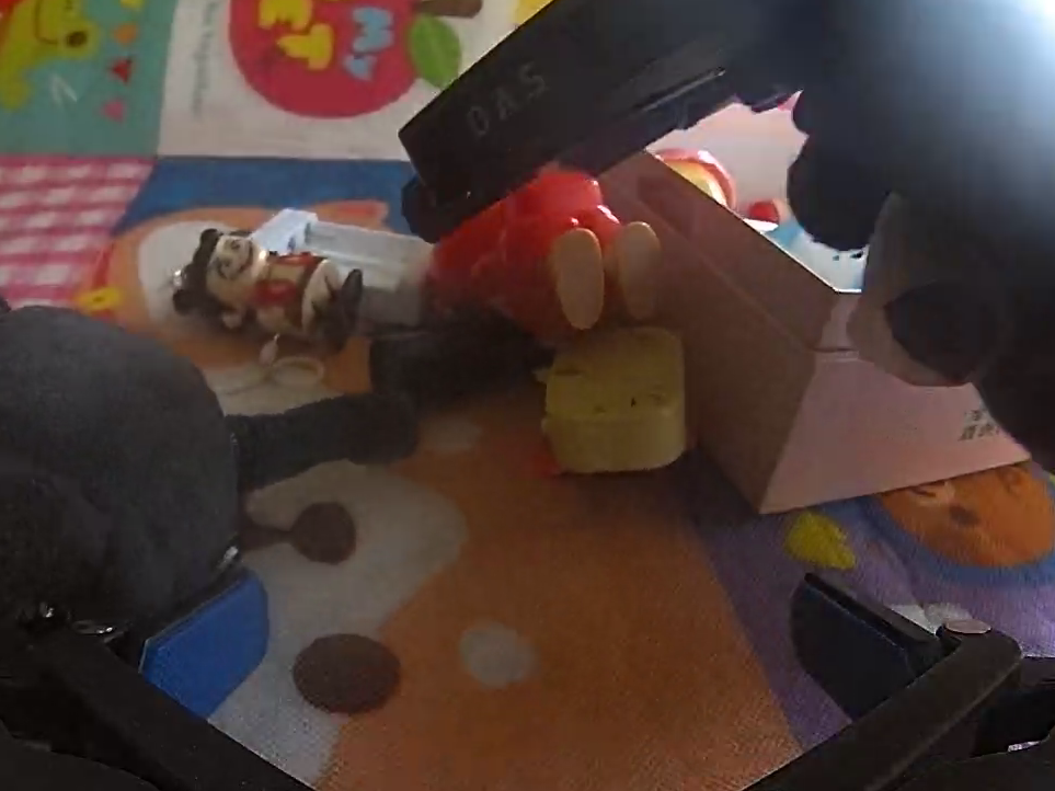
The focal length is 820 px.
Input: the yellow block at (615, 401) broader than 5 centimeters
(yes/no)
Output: No
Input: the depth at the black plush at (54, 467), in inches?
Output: 4.7
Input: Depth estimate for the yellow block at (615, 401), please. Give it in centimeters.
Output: 21.5
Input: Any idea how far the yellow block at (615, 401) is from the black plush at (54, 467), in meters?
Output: 0.140
